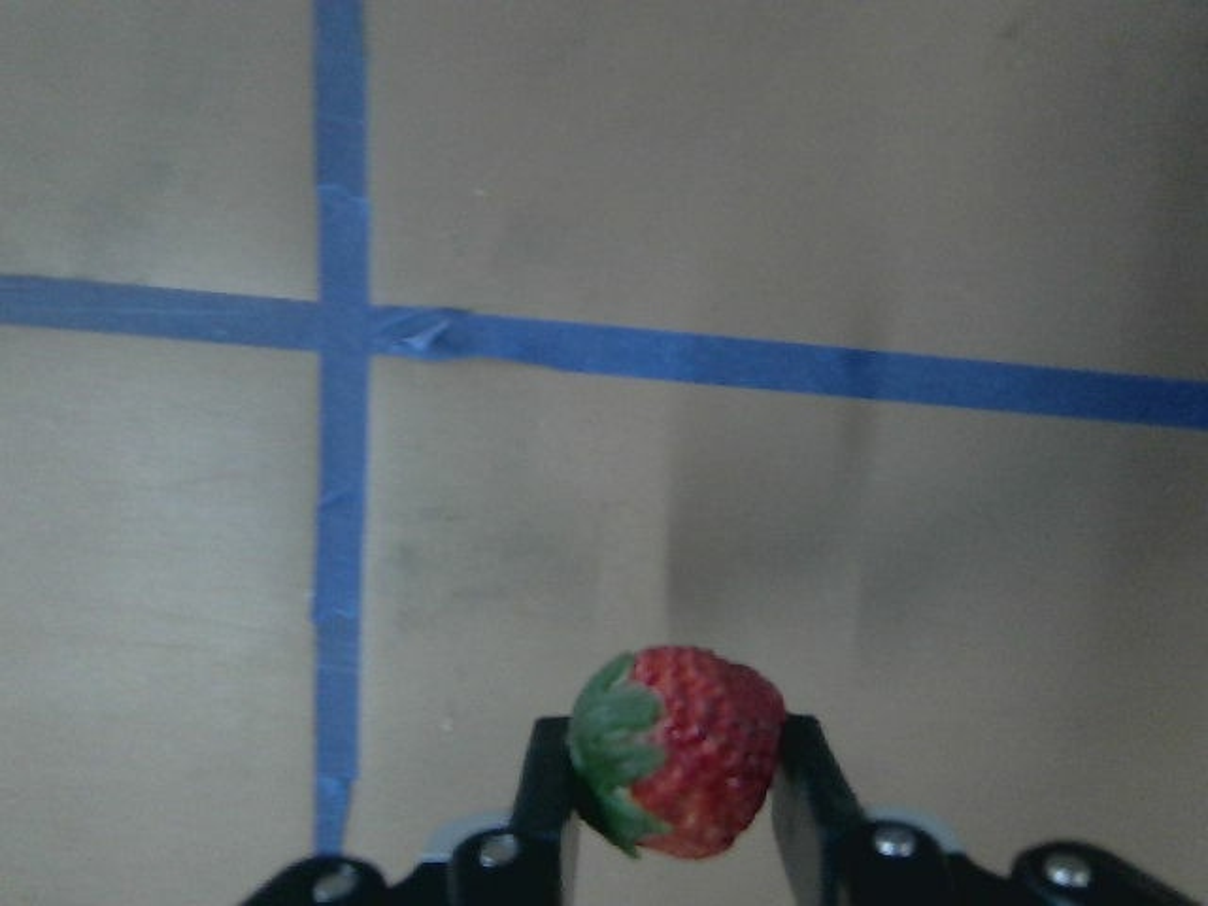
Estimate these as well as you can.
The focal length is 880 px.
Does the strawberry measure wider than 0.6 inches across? yep
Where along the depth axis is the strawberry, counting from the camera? 5.2 inches
